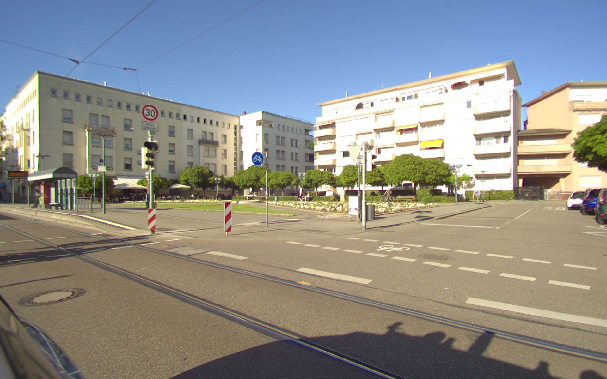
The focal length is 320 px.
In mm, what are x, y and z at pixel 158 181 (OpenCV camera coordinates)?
(-22896, -1056, 51590)

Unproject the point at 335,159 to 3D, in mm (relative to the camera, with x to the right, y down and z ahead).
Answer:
(7019, -5404, 60327)

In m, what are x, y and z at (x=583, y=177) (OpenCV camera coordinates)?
(38.47, -1.44, 42.69)

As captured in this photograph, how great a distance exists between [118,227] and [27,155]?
49.1 meters

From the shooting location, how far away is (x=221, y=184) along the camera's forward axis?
191 ft

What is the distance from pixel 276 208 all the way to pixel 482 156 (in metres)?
33.3

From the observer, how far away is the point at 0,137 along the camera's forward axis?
6642 cm

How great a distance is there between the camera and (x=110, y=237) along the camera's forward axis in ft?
36.0

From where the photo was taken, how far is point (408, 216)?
19052 millimetres

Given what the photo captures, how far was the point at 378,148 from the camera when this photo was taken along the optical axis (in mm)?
54884

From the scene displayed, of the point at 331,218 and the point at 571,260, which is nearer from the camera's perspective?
the point at 571,260

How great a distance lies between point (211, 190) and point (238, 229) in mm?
56253

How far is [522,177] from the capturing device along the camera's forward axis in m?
46.0

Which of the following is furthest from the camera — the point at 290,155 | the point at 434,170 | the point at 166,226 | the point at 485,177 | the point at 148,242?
the point at 290,155

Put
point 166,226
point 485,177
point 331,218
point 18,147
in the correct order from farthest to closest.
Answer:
point 18,147, point 485,177, point 331,218, point 166,226

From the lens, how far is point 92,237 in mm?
11193

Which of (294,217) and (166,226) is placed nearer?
(166,226)

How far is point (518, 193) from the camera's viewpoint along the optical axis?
4223 centimetres

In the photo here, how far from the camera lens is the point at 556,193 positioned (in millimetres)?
46109

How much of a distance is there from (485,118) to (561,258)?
44018 mm

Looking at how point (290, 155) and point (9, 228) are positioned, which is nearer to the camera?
point (9, 228)

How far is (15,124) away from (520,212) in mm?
76201

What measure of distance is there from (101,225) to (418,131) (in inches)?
1851
